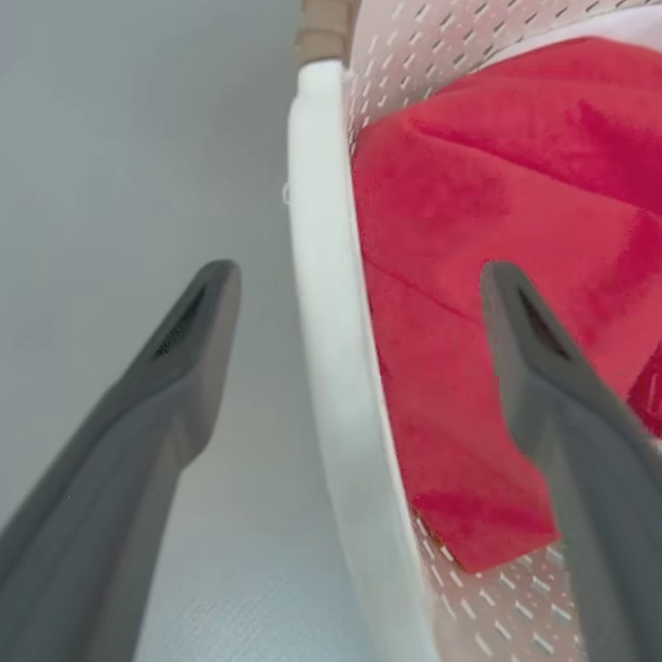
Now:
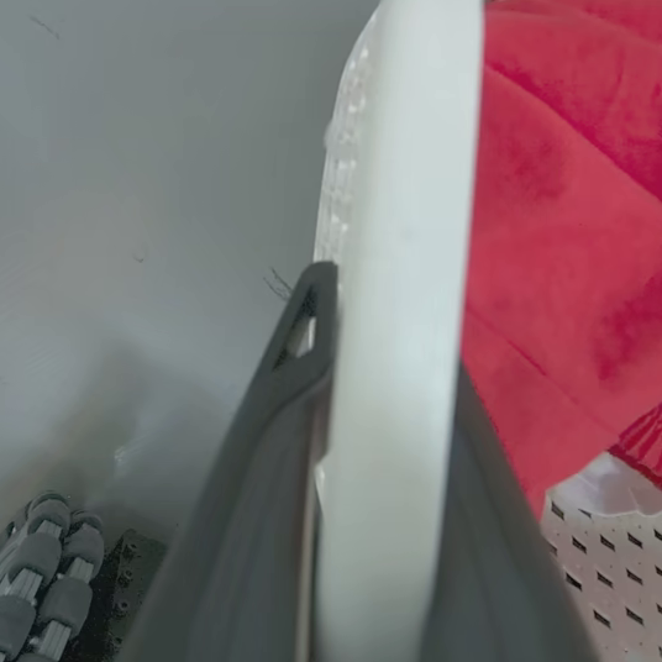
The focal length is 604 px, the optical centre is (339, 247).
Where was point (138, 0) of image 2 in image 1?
[184, 168]
